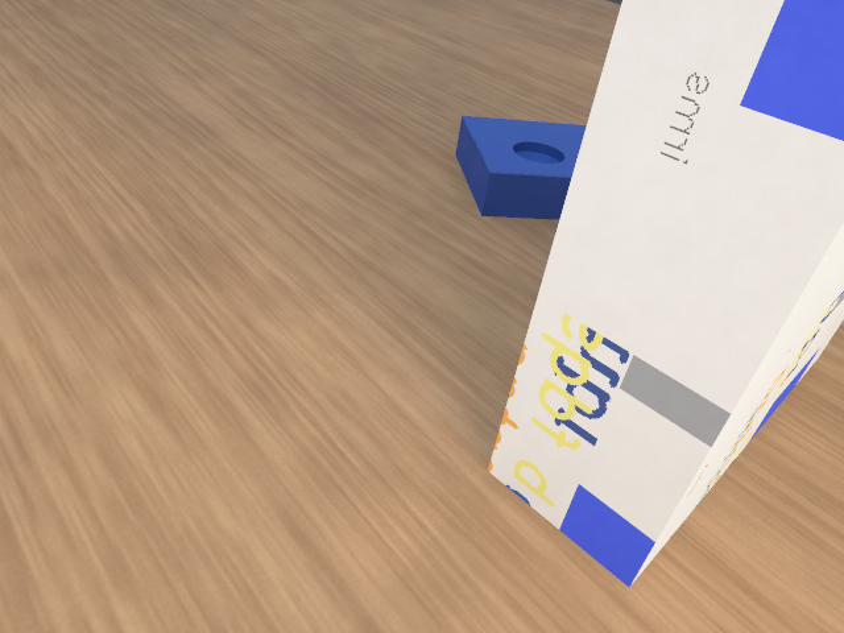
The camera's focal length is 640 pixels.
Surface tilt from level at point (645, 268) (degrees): 90 degrees
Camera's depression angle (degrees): 36 degrees
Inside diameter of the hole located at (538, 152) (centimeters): 2 centimeters
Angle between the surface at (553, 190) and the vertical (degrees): 0 degrees
